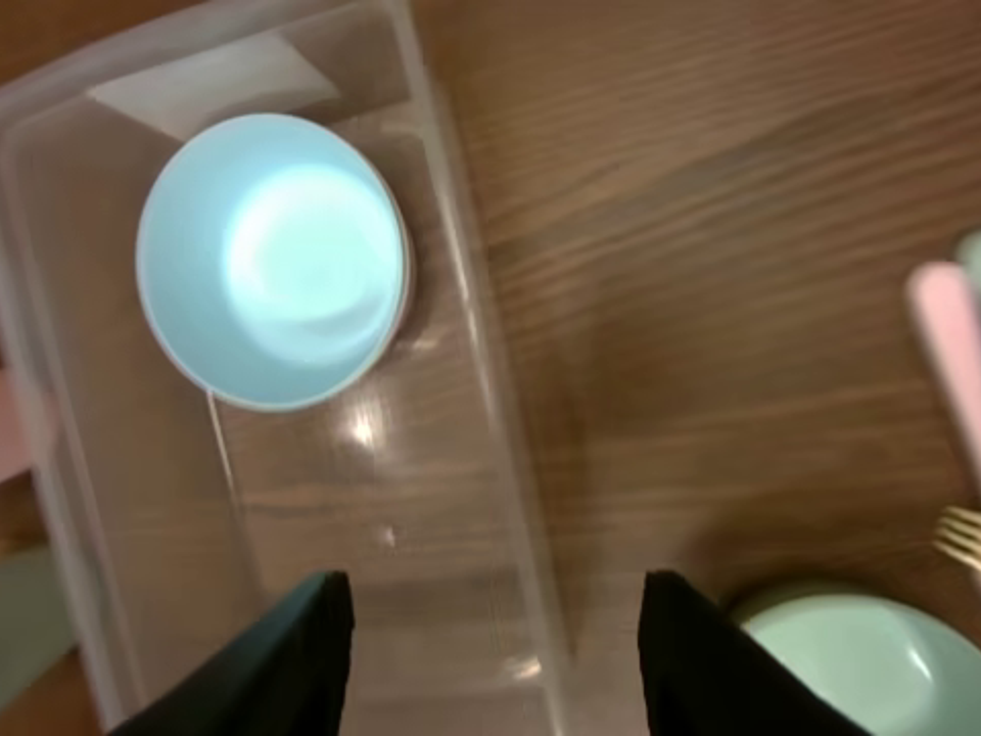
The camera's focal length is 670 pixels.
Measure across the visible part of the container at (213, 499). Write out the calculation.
Real size ≈ 18.8 cm
Edge pixels: (48, 446), (500, 341)
Apparent size = sqrt((500 - 48)^2 + (446 - 341)^2) = 464 px
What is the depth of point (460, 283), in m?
0.299
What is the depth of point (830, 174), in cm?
27.0
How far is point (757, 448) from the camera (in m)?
0.290
